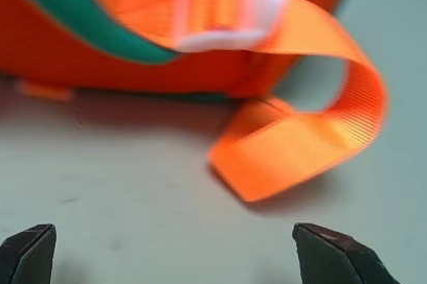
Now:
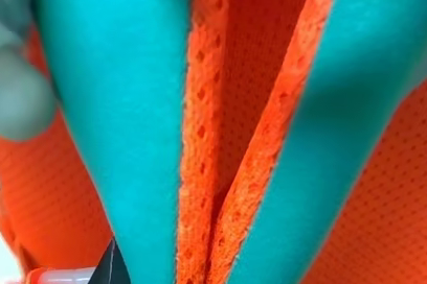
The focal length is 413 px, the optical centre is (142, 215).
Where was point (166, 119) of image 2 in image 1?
out of view
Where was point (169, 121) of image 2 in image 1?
out of view
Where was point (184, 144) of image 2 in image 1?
out of view
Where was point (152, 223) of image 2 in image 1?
out of view
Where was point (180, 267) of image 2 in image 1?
out of view
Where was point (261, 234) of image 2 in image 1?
out of view
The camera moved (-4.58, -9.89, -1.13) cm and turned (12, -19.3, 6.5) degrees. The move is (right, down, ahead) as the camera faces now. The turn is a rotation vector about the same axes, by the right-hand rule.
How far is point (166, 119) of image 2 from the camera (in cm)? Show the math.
In image 1: out of view, so can't triangulate
Depth ≈ 6.3 cm
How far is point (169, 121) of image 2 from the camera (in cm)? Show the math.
In image 1: out of view, so can't triangulate
Depth ≈ 6.3 cm
